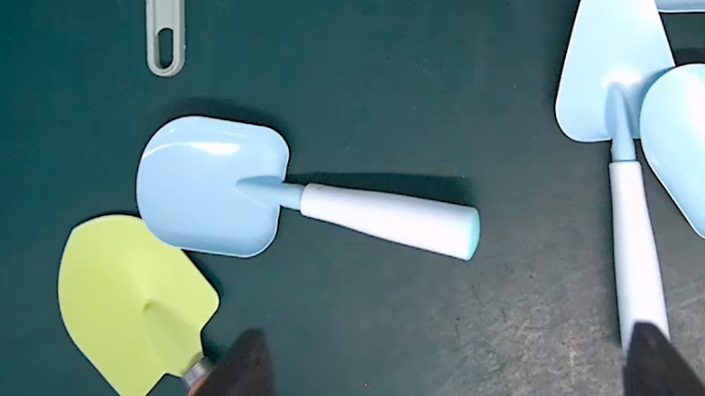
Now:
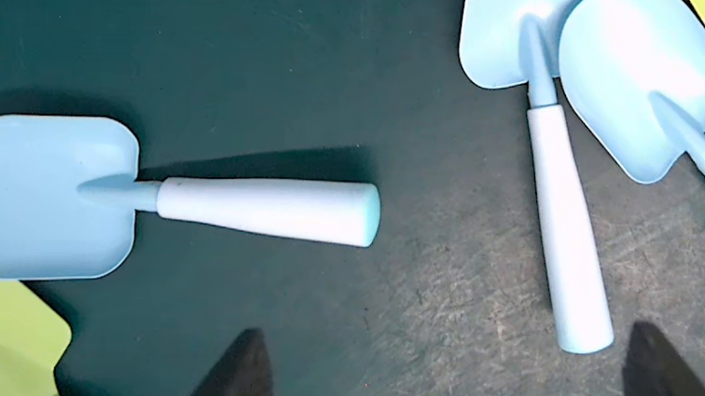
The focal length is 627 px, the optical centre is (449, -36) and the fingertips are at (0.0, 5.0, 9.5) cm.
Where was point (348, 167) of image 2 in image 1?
[454, 193]
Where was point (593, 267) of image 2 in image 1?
[659, 310]
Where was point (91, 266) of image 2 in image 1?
[242, 247]
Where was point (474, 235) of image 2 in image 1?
[555, 267]
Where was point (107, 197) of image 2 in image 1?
[260, 192]
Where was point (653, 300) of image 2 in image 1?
out of view
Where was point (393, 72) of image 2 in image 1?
[498, 118]
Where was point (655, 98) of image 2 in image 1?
out of view
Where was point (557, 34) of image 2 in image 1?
[639, 101]
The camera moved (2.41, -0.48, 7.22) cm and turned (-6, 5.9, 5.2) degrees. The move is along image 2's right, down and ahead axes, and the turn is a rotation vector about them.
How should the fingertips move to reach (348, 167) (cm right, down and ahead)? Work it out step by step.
Same point in image 1: (454, 193)
Lens distortion: small
Corrected for the turn = (454, 193) rotated by (6, -5.9, -5.2) degrees = (407, 123)
Shift in x = 407 − 348 = 59 px
Pixels from centre = 407 − 449 = -42 px
Depth = (focal length × move right − pixels from centre × move ahead) ÷ shift = (627 × 2.41 − (-42) × 7.22) ÷ 59 = (1511.07 − (-303.24)) ÷ 59 = 1814.31 ÷ 59 = 30.8 cm
Right of the camera ≈ -4.9 cm
Down from the camera ≈ 9.2 cm
From the fingertips = (right, down, depth) − fingertips = (-4.9, 9.2, 30.8) − (0.0, 5.0, 9.5) = (-4.9, 4.2, 21.3) cm
If I closed now, would that point be between the fingertips? no
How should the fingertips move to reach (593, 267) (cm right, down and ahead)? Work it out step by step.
Same point in image 1: (659, 310)
Lens distortion: small, but non-square pixels can throw off triangulation
Depth by eye ≈ 28.4 cm
Right of the camera ≈ 6.6 cm
Down from the camera ≈ 12.8 cm
From the fingertips = (right, down, depth) − fingertips = (6.6, 12.8, 28.4) − (0.0, 5.0, 9.5) = (6.6, 7.8, 18.9) cm
If I closed now, would that point be between the fingertips? no
